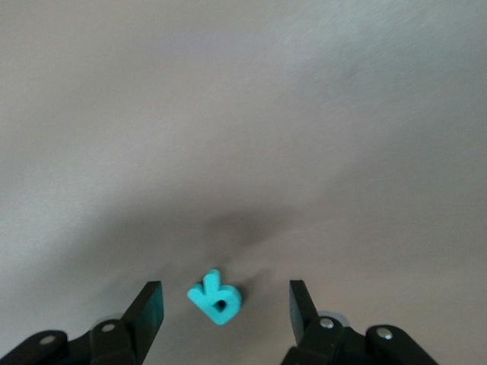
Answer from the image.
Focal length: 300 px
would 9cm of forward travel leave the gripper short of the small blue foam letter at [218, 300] no
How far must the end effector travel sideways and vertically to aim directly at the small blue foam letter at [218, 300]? Move 0.7cm left and 2.6cm down to align with the small blue foam letter at [218, 300].
